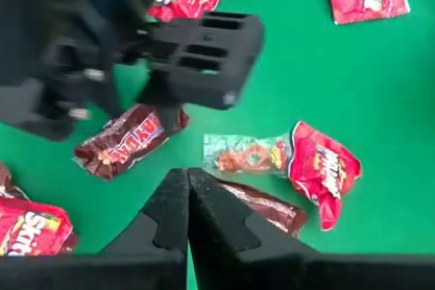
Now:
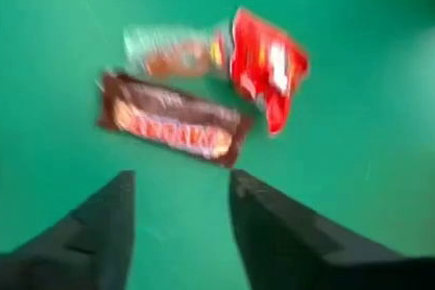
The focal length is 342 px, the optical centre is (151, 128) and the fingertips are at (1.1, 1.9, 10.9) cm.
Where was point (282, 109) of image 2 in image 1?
[333, 207]
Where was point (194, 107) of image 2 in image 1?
[256, 202]
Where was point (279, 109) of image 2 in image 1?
[330, 207]
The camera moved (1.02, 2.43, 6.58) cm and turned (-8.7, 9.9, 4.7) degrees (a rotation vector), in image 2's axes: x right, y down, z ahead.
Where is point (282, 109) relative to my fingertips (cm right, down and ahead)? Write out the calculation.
Match in image 1: (333, 207)
Lens distortion: small, but the point shifts too little to triangulate reliably
Depth by eye ≈ 22.4 cm
Right of the camera = (x - centre x) × depth / focal length = (282 - 151) × 22.4 / 342 = 8.6 cm
Down from the camera = (y - centre y) × depth / focal length = (109 - 128) × 22.4 / 342 = -1.2 cm
Offset = (right, down, depth) - fingertips = (8.6, -1.2, 22.4) - (1.1, 1.9, 10.9) = (7.5, -3.1, 11.5) cm
Between the fingers? no
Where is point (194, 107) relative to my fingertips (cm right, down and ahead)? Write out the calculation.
Match in image 1: (256, 202)
Lens distortion: small
Without the rotation = (256, 202) rotated by (8.7, -9.9, -4.7) degrees = (196, 141)
Disparity in y = 141 - 107 = 34 px
Pixels from centre = 141 - 128 = 13 px
Depth = (focal length × move down - pixels from centre × move ahead) / disparity = (342 × 2.43 - 13 × 6.58) / 34 = (831.06 - 85.54) / 34 = 745.52 / 34 = 21.9 cm
Right of the camera = (x - centre x) × depth / focal length = (194 - 151) × 21.9 / 342 = 2.8 cm
Down from the camera = (y - centre y) × depth / focal length = (107 - 128) × 21.9 / 342 = -1.3 cm
Offset = (right, down, depth) - fingertips = (2.8, -1.3, 21.9) - (1.1, 1.9, 10.9) = (1.7, -3.2, 11.0) cm
Between the fingers? no
